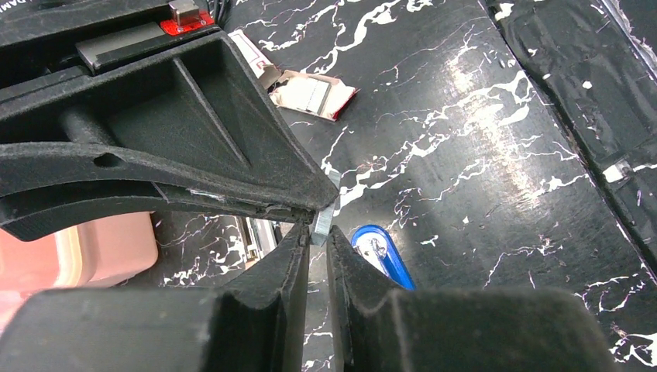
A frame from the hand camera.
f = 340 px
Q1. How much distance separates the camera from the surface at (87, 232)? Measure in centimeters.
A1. 30.3 centimeters

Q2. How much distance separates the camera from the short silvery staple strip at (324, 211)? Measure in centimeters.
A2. 13.9 centimeters

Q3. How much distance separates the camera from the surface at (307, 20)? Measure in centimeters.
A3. 36.1 centimeters

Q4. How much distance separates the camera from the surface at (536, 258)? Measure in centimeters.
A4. 26.5 centimeters

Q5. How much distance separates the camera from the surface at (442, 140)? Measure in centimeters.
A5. 30.0 centimeters

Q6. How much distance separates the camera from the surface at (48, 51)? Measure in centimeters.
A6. 10.5 centimeters

